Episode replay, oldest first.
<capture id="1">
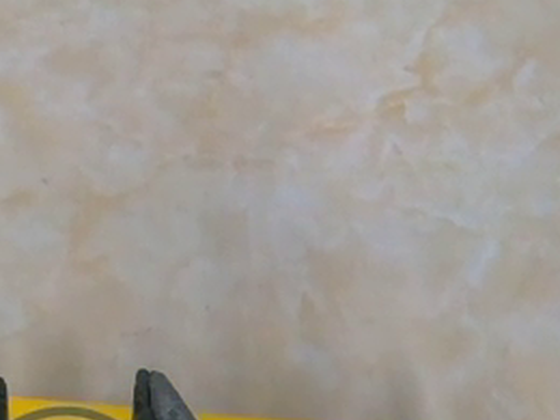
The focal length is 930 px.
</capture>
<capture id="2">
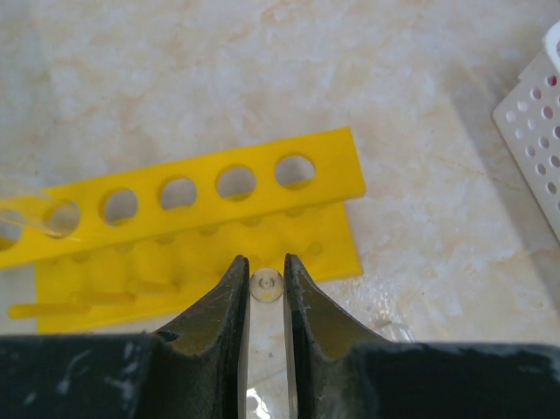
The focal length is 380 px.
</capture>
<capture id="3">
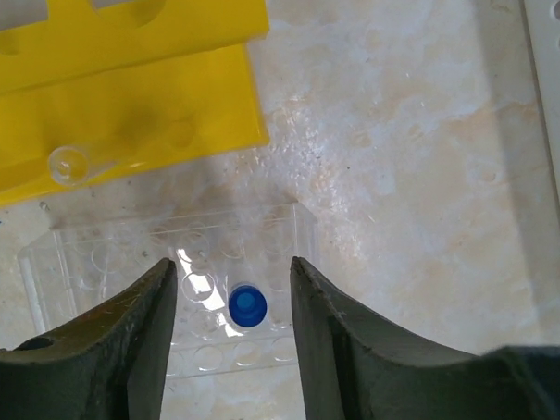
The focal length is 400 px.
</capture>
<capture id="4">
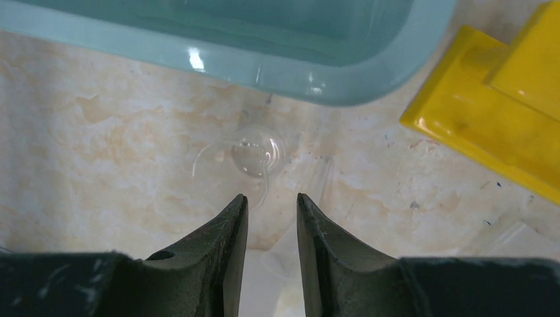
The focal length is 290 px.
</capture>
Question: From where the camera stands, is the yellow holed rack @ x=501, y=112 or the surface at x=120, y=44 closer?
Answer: The surface at x=120, y=44.

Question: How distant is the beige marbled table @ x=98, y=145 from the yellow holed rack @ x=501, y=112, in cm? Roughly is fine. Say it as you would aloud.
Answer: Thirty-six centimetres.

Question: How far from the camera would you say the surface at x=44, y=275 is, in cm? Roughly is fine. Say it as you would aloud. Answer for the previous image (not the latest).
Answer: Twenty centimetres.

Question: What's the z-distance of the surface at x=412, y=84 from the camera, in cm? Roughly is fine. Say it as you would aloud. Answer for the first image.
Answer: Forty-five centimetres.

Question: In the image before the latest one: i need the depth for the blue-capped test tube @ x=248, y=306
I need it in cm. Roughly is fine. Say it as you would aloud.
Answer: Thirteen centimetres.

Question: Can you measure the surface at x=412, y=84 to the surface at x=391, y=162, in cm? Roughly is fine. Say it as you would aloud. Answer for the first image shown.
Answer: Four centimetres.

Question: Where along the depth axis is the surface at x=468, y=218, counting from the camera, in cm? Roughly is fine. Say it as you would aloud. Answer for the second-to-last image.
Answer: Twenty-three centimetres.

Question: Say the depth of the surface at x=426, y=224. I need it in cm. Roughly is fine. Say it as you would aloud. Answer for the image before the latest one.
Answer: Twenty-three centimetres.

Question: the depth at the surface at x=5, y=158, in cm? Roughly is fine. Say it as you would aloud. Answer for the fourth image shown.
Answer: Thirty-four centimetres.

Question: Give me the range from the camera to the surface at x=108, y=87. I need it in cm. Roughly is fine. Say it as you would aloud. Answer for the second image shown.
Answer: Thirty-two centimetres.

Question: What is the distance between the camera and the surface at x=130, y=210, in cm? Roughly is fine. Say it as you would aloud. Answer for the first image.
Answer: Forty centimetres.

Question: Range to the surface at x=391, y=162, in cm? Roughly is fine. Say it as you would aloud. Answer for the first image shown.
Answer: Forty-three centimetres.

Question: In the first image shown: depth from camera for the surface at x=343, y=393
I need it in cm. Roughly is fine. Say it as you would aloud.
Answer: Thirty-nine centimetres.

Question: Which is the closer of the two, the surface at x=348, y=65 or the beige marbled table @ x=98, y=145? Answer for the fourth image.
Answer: The surface at x=348, y=65.

